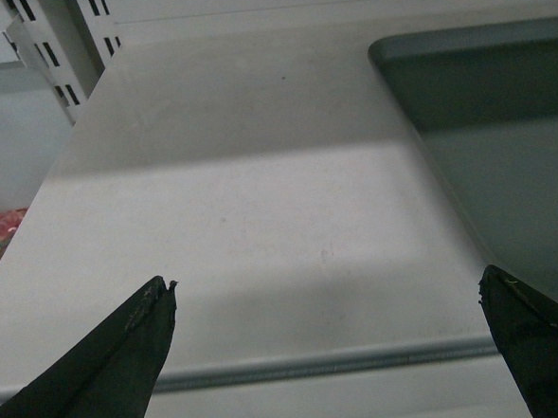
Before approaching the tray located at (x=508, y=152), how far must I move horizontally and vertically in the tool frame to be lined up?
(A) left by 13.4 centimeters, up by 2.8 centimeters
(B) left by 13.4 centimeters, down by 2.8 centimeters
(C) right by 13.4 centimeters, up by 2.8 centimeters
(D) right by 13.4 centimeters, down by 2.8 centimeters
(D) right by 13.4 centimeters, down by 2.8 centimeters

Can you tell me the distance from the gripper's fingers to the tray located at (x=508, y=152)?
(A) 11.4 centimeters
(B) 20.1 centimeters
(B) 20.1 centimeters

